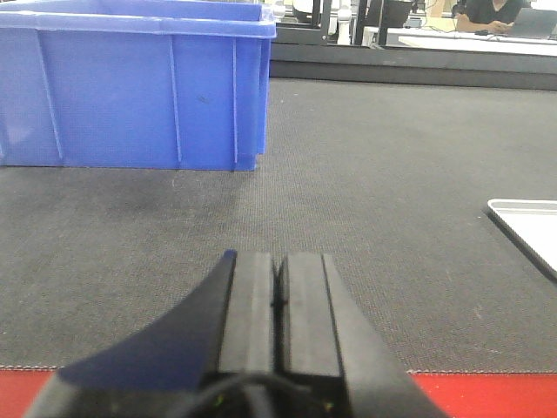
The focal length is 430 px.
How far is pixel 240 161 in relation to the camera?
51.2cm

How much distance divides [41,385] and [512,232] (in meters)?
0.40

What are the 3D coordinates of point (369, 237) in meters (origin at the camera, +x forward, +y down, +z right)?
(0.394, 0.043, 0.093)

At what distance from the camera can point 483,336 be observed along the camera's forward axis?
0.29 meters

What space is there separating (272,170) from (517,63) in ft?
2.74

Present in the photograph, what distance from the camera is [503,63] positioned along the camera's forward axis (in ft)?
3.41

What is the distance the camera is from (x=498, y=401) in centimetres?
24.3

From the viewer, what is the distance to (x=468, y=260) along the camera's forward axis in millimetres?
368

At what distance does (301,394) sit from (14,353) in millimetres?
252

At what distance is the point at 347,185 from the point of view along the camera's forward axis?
500mm

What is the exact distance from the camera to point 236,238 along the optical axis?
0.38 m

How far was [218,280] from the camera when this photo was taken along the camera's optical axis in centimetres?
9.7

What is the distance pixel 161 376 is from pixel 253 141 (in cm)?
44.9

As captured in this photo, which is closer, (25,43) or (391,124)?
(25,43)

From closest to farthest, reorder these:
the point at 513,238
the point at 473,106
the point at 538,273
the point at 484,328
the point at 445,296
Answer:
the point at 484,328
the point at 445,296
the point at 538,273
the point at 513,238
the point at 473,106

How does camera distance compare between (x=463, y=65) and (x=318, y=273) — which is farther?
(x=463, y=65)

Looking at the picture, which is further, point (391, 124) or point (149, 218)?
point (391, 124)

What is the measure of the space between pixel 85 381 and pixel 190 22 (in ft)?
1.36

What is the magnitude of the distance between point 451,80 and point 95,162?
0.88 meters

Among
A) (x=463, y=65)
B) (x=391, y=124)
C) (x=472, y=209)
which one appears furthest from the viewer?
(x=463, y=65)

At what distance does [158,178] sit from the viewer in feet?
1.59

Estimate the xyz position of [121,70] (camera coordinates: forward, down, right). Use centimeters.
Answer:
(45.0, -12.4, -15.3)

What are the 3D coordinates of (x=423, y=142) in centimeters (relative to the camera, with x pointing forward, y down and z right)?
(65.8, -7.3, 23.7)
